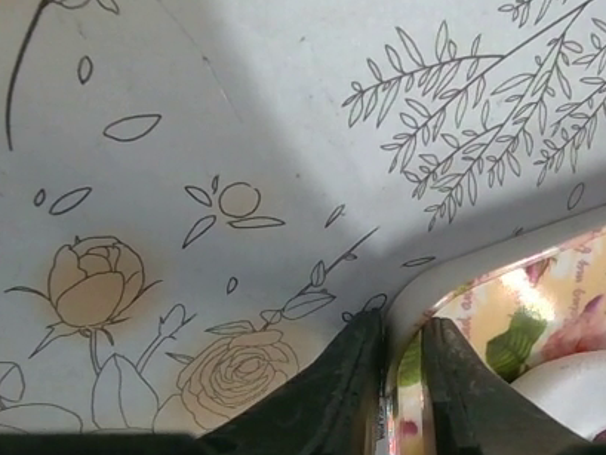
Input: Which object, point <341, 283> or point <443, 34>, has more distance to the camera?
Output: point <341, 283>
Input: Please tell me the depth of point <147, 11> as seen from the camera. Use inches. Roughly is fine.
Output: 4
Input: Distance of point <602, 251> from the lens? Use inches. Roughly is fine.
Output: 6
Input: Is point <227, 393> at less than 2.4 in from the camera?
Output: No
